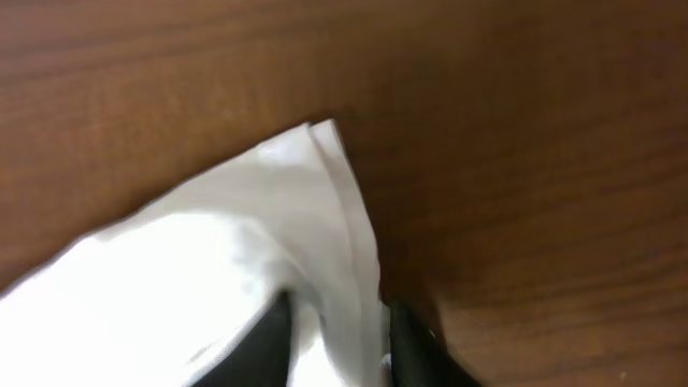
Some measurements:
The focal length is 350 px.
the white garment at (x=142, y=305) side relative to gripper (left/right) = Left
